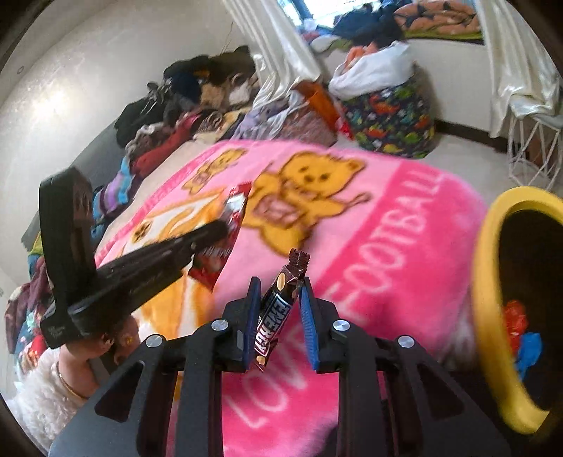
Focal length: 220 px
Q: Where along the depth axis is pixel column 200, row 79, counting from the camera in feet? Round it.
A: Approx. 4 feet
Q: Say the depth of pixel column 272, row 74. Measure in feet. Round it.
A: Approx. 4 feet
Q: How far away does pixel column 459, row 164 sit from the point where this was shot in feet? Round it.
A: Approx. 3 feet
Q: Check if pixel column 135, row 78 is closer to camera than pixel column 399, row 345. Answer yes or no.
A: No
